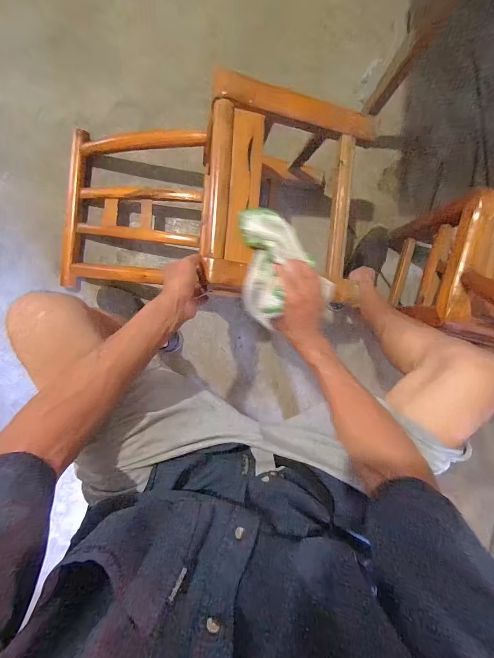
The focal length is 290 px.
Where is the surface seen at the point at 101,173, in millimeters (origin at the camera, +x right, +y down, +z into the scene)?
(-401, -428, 792)

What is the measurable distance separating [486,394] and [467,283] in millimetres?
230

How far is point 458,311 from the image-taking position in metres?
0.543

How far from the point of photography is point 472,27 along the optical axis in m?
0.789

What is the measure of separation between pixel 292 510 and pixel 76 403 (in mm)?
315

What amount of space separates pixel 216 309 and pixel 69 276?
1.326 feet

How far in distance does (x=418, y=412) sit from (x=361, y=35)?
3.312 feet

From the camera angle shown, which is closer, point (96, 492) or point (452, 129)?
point (96, 492)

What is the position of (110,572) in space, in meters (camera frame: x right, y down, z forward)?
(-0.102, 0.181, 0.214)

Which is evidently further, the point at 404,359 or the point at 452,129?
the point at 452,129

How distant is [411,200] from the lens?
2.815ft

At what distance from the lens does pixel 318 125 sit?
1.801 feet

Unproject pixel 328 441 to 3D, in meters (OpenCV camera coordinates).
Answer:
(0.133, 0.182, 0.465)

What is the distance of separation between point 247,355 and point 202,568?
59.9 cm

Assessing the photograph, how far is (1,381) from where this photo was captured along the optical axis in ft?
2.805

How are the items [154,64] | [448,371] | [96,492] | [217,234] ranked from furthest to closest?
[154,64]
[217,234]
[448,371]
[96,492]

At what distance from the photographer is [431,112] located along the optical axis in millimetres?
848

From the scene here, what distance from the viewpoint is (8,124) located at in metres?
0.786

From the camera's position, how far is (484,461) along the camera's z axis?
953 millimetres

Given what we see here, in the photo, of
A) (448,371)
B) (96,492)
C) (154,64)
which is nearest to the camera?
(96,492)

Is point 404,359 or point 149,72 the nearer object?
point 404,359

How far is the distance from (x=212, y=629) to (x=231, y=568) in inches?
2.02

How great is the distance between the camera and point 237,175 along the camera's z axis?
53.0cm
